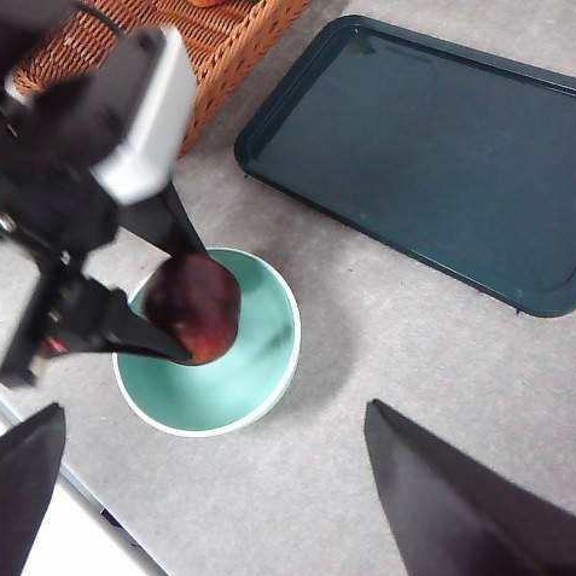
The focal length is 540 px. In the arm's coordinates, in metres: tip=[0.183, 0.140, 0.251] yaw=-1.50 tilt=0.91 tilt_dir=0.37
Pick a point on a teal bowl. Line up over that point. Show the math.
Teal bowl: pixel (217, 397)
Going straight down, the gripper lands at: (355, 516)
Offset right in the image ≈ -0.079 m
Offset up in the image ≈ 0.074 m
Image right, in the arm's axes = (cos(yaw), sin(yaw)) = (cos(-1.50), sin(-1.50)) = (0.071, -0.997)
Image up, in the arm's axes = (-sin(yaw), cos(yaw)) = (0.997, 0.071)
Move = offset right × image right + offset up × image up = -0.079 × (0.071, -0.997) + 0.074 × (0.997, 0.071) = (0.068, 0.084) m
Goal = tip + move = (0.183, 0.140) + (0.068, 0.084) = (0.251, 0.224) m
Distance to move = √(0.068² + 0.084²) = 0.108 m
Lined up already (within 0.02 m)? 0.108 ≥ 0.02, so no
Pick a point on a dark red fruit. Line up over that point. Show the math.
Dark red fruit: pixel (193, 292)
Going straight down, the gripper lands at: (355, 516)
Offset right in the image ≈ -0.052 m
Offset up in the image ≈ 0.095 m
Image right, in the arm's axes = (cos(yaw), sin(yaw)) = (cos(-1.50), sin(-1.50)) = (0.071, -0.997)
Image up, in the arm's axes = (-sin(yaw), cos(yaw)) = (0.997, 0.071)
Move = offset right × image right + offset up × image up = -0.052 × (0.071, -0.997) + 0.095 × (0.997, 0.071) = (0.091, 0.059) m
Goal = tip + move = (0.183, 0.140) + (0.091, 0.059) = (0.274, 0.199) m
Distance to move = √(0.091² + 0.059²) = 0.108 m
Lined up already (within 0.02 m)? 0.108 ≥ 0.02, so no
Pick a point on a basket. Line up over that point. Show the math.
Basket: pixel (220, 53)
Going straight down, the gripper lands at: (355, 516)
Offset right in the image ≈ -0.053 m
Offset up in the image ≈ 0.316 m
Image right, in the arm's axes = (cos(yaw), sin(yaw)) = (cos(-1.50), sin(-1.50)) = (0.071, -0.997)
Image up, in the arm's axes = (-sin(yaw), cos(yaw)) = (0.997, 0.071)
Move = offset right × image right + offset up × image up = -0.053 × (0.071, -0.997) + 0.316 × (0.997, 0.071) = (0.311, 0.075) m
Goal = tip + move = (0.183, 0.140) + (0.311, 0.075) = (0.494, 0.215) m
Distance to move = √(0.311² + 0.075²) = 0.320 m
Lined up already (within 0.02 m)? 0.320 ≥ 0.02, so no
